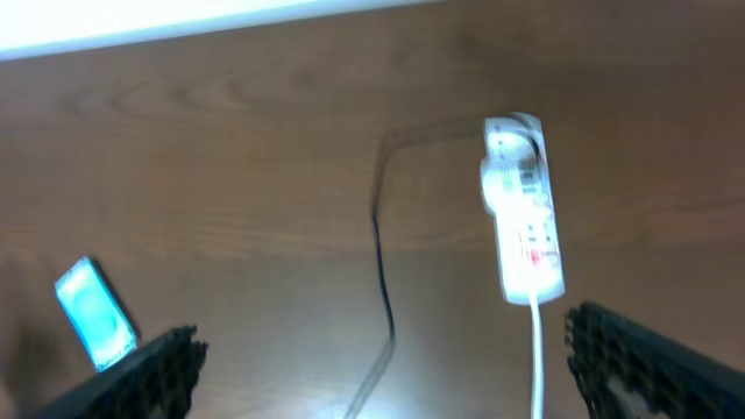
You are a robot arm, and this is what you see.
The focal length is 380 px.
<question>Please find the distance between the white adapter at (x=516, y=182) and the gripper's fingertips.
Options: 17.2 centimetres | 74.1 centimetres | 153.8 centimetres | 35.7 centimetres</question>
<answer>35.7 centimetres</answer>
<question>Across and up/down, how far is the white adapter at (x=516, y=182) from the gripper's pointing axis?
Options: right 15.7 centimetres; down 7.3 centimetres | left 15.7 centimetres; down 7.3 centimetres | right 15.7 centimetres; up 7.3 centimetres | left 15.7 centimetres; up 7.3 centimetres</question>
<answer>right 15.7 centimetres; down 7.3 centimetres</answer>
